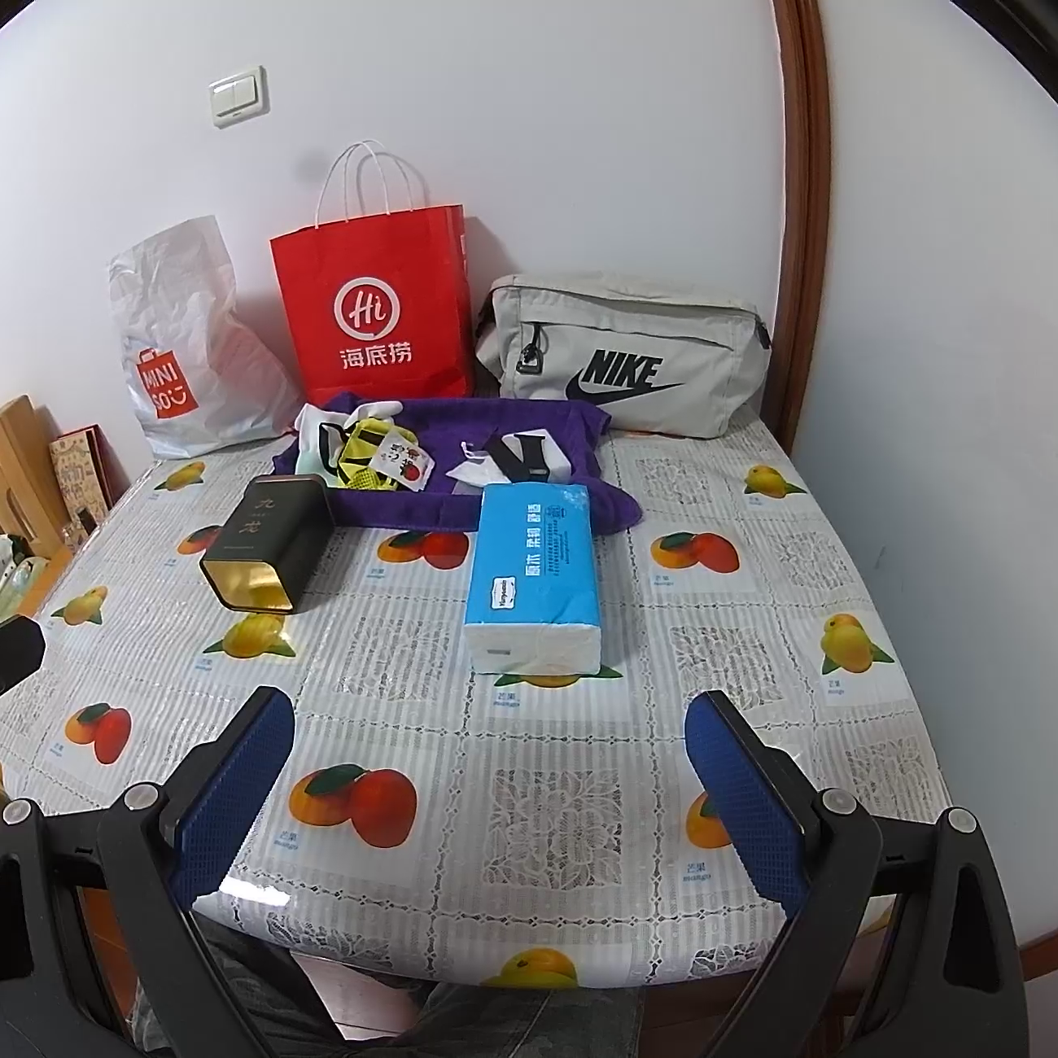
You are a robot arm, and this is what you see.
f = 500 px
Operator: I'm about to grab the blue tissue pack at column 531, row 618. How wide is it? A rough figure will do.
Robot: 84 mm wide.
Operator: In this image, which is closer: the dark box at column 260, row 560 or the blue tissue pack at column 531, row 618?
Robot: Going with the blue tissue pack.
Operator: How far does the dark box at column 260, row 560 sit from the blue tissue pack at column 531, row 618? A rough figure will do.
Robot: I get 213 mm.
